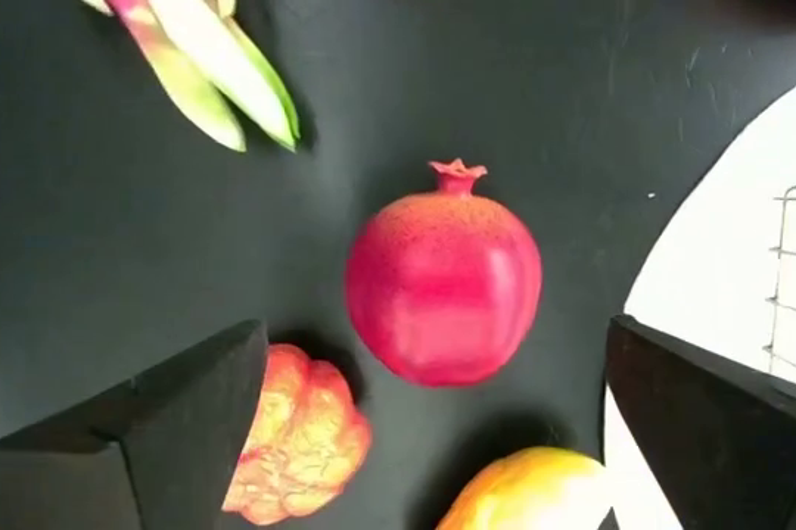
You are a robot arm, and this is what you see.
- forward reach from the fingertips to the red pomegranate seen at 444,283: 6.1 centimeters
